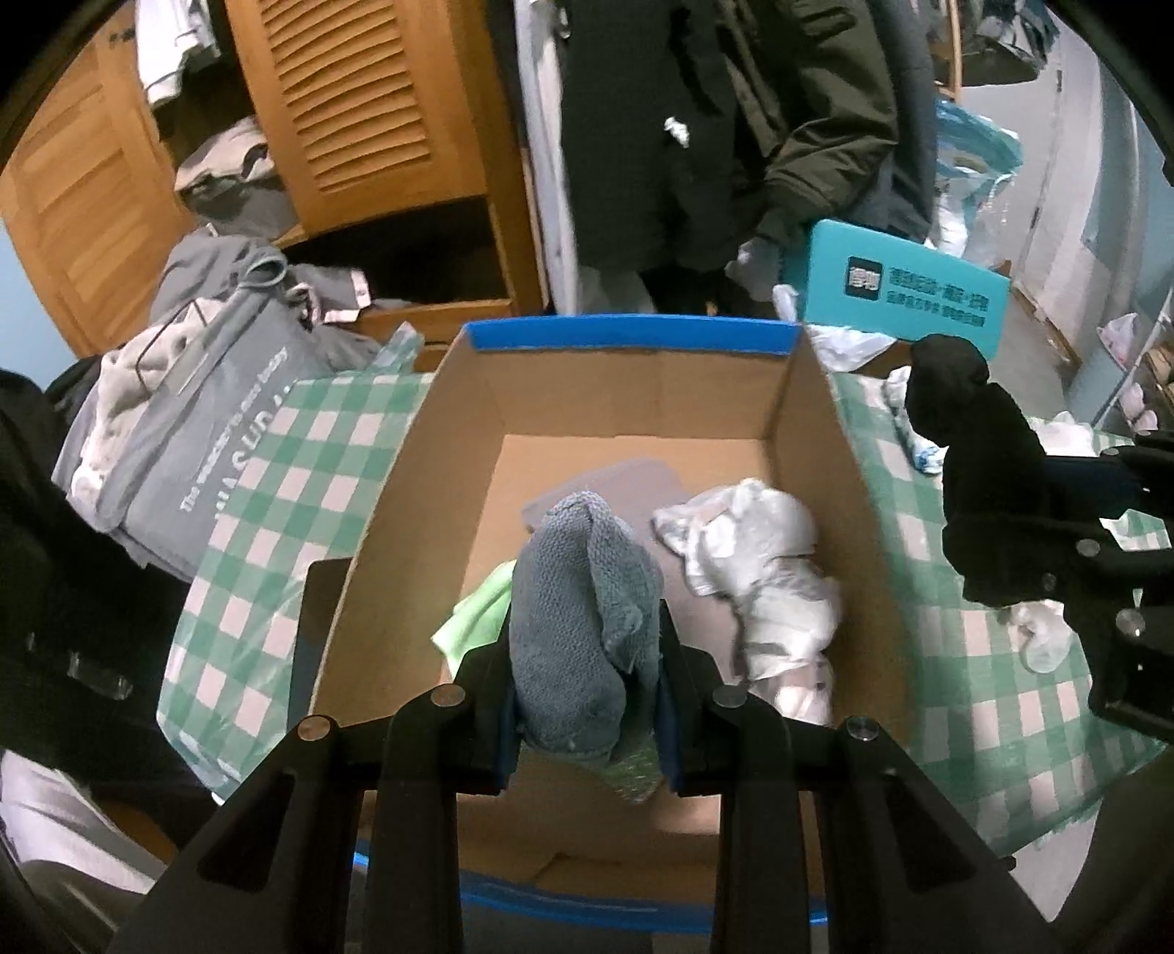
<question>Between the cardboard box and the grey knit sock, which is further from where the shot was taken?</question>
<answer>I think the cardboard box.</answer>
<question>Tell me how wide the grey knit sock is.</question>
<answer>About 3.0 cm, judging by the image.</answer>
